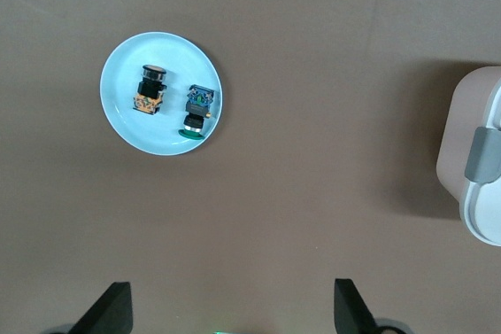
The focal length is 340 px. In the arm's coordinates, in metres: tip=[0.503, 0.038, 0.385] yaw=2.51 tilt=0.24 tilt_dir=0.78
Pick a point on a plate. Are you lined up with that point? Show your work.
Plate: pixel (127, 124)
Spot straight below the gripper: (259, 116)
Gap right in the picture: about -0.209 m
Gap up in the picture: about -0.009 m
Picture right, in the arm's axes = (cos(yaw), sin(yaw)) = (cos(2.51), sin(2.51)) = (-0.807, 0.590)
Picture up, in the arm's axes = (-sin(yaw), cos(yaw)) = (-0.590, -0.807)
Move = gap right * picture right + gap up * picture up = -0.209 * (-0.807, 0.590) + (-0.009) * (-0.590, -0.807) = (0.174, -0.116) m
Target = tip + move = (0.503, 0.038) + (0.174, -0.116) = (0.677, -0.078) m
Length of the move = sqrt(0.174^2 + (-0.116)^2) = 0.209 m
Lined up (within 0.02 m)? 0.209 >= 0.02, so no
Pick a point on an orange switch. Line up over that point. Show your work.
Orange switch: pixel (150, 91)
Spot straight below the gripper: (259, 116)
Gap right in the picture: about -0.158 m
Gap up in the picture: about 0.045 m
Picture right, in the arm's axes = (cos(yaw), sin(yaw)) = (cos(2.51), sin(2.51)) = (-0.807, 0.590)
Picture up, in the arm's axes = (-sin(yaw), cos(yaw)) = (-0.590, -0.807)
Move = gap right * picture right + gap up * picture up = -0.158 * (-0.807, 0.590) + 0.045 * (-0.590, -0.807) = (0.101, -0.130) m
Target = tip + move = (0.503, 0.038) + (0.101, -0.130) = (0.604, -0.092) m
Length of the move = sqrt(0.101^2 + (-0.130)^2) = 0.165 m
Lined up before moving (within 0.02 m)? 0.165 >= 0.02, so no
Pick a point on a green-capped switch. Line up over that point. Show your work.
Green-capped switch: pixel (198, 108)
Spot straight below the gripper: (259, 116)
Gap right in the picture: about -0.089 m
Gap up in the picture: about 0.019 m
Picture right, in the arm's axes = (cos(yaw), sin(yaw)) = (cos(2.51), sin(2.51)) = (-0.807, 0.590)
Picture up, in the arm's axes = (-sin(yaw), cos(yaw)) = (-0.590, -0.807)
Move = gap right * picture right + gap up * picture up = -0.089 * (-0.807, 0.590) + 0.019 * (-0.590, -0.807) = (0.061, -0.068) m
Target = tip + move = (0.503, 0.038) + (0.061, -0.068) = (0.564, -0.030) m
Length of the move = sqrt(0.061^2 + (-0.068)^2) = 0.091 m
Lined up before moving (within 0.02 m)? 0.091 >= 0.02, so no
